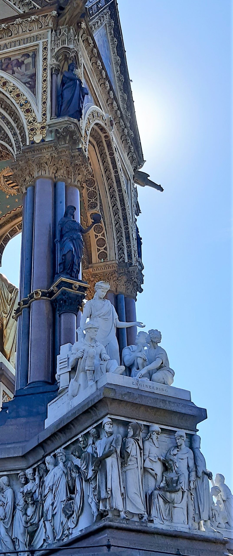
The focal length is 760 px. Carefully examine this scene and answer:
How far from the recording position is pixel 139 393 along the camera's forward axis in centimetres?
951

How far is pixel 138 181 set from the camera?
70.6 feet

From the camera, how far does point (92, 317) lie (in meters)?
11.1

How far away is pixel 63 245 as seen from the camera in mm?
13430

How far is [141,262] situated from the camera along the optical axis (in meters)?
19.2

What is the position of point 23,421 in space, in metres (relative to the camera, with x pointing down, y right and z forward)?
(2.17, -1.41, 11.56)

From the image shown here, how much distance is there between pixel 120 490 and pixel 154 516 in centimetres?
59

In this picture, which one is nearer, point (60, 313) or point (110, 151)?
point (60, 313)

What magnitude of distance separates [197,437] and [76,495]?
176 cm

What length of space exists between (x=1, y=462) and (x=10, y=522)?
0.87m

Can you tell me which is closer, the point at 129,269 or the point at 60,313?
the point at 60,313

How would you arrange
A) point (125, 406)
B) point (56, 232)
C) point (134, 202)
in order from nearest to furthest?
point (125, 406) → point (56, 232) → point (134, 202)

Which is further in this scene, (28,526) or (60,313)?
(60,313)

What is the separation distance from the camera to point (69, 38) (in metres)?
15.8

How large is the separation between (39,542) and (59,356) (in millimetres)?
2582

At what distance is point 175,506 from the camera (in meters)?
9.27

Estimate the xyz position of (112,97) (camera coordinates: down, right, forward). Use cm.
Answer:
(-438, -11, 1861)

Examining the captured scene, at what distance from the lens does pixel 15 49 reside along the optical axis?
53.2ft

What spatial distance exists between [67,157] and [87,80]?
3.48 meters

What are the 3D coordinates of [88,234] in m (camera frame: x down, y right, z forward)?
(-1.05, -0.67, 18.52)

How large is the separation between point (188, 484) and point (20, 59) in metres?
10.2

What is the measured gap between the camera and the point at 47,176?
14.4m

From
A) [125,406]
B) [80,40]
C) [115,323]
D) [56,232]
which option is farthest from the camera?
[80,40]
